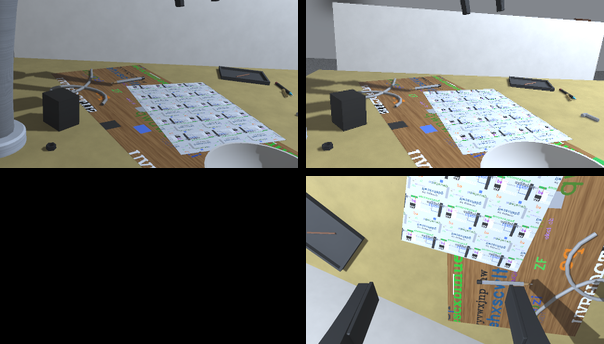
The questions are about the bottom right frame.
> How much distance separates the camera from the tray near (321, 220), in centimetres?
35.9 centimetres
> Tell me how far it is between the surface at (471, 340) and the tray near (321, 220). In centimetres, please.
56.5 centimetres
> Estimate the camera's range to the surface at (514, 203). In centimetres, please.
29.8 centimetres
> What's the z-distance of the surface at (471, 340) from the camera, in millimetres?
701 millimetres
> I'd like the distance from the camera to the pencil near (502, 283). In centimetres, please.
36.5 centimetres
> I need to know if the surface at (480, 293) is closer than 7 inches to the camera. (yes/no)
no
